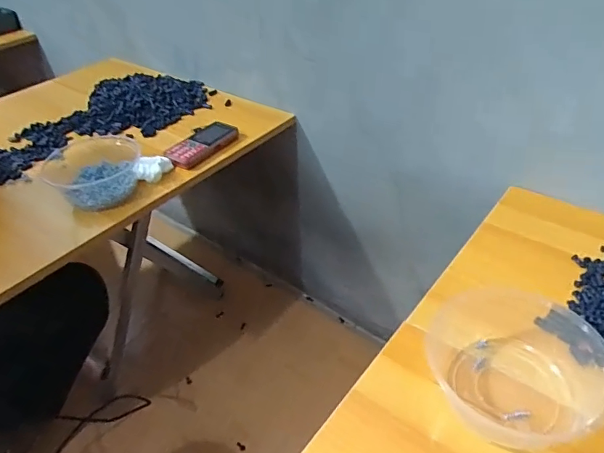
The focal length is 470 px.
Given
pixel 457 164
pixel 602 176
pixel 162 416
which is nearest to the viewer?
pixel 602 176

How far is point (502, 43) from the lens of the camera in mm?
604

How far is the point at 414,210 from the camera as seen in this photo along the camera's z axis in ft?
2.566

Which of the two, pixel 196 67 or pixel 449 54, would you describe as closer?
pixel 449 54

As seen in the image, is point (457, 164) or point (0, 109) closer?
point (457, 164)

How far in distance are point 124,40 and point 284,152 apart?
1.404ft

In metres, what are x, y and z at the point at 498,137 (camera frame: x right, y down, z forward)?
(0.276, -0.125, 0.659)

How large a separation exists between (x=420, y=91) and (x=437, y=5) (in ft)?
0.394

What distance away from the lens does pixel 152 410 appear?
895mm

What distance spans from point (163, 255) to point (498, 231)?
85.9 centimetres

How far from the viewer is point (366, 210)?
854 millimetres

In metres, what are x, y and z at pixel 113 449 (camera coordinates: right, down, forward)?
(-0.337, 0.399, 0.834)

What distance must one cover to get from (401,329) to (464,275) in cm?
10.3

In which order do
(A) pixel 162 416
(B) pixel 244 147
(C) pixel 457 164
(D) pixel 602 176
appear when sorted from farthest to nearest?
(A) pixel 162 416 → (B) pixel 244 147 → (C) pixel 457 164 → (D) pixel 602 176

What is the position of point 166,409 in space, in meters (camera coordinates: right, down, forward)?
(-0.264, 0.358, 0.911)

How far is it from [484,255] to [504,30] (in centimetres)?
29.3

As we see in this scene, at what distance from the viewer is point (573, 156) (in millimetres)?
613

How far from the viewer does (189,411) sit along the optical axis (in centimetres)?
92.2

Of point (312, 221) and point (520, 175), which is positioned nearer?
point (520, 175)

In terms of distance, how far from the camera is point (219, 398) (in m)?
0.956

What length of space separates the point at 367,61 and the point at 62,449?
0.885m

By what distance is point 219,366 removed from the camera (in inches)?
40.21

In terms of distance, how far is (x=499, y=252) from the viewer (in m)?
0.545
